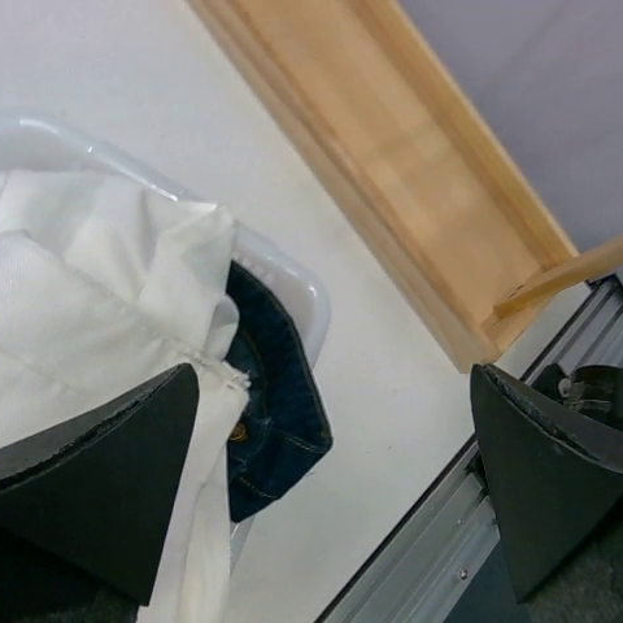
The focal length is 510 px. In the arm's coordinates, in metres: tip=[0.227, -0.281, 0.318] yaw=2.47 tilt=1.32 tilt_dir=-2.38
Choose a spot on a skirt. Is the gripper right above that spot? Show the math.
Skirt: at (44, 312)
Spot straight below the gripper: (214, 440)
Offset right in the image ≈ -0.088 m
Offset up in the image ≈ 0.049 m
Image right, in the arm's axes = (cos(yaw), sin(yaw)) = (cos(2.47), sin(2.47)) = (-0.783, 0.622)
Image up, in the arm's axes = (-sin(yaw), cos(yaw)) = (-0.622, -0.783)
Move = offset right * image right + offset up * image up = -0.088 * (-0.783, 0.622) + 0.049 * (-0.622, -0.783) = (0.038, -0.093) m
Target = tip + move = (0.227, -0.281) + (0.038, -0.093) = (0.265, -0.374) m
Length of the move = sqrt(0.038^2 + (-0.093)^2) = 0.100 m
Lined up (within 0.02 m)? 0.100 >= 0.02, so no
